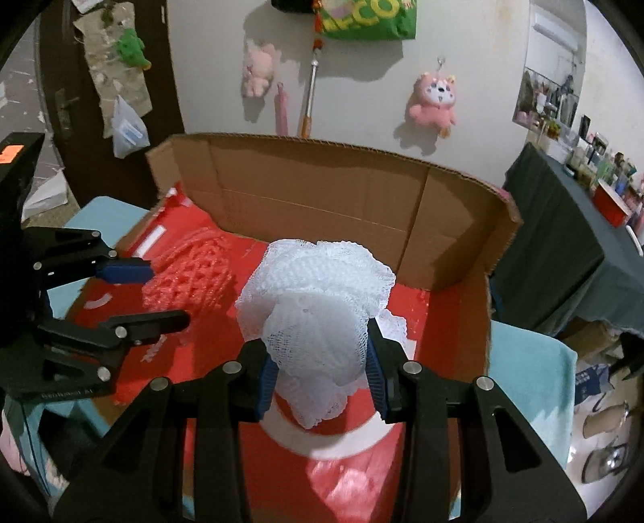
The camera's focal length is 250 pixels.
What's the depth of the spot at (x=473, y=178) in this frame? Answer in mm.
roughly 150 mm

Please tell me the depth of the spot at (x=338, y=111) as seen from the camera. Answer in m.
roughly 0.936 m

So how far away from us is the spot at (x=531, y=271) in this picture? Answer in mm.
roughly 562 mm

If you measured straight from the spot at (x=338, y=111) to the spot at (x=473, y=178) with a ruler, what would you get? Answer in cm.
roughly 97.0 cm

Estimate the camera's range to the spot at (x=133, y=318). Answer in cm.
roughly 10.7 cm

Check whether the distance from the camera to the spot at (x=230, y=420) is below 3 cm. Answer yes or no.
no

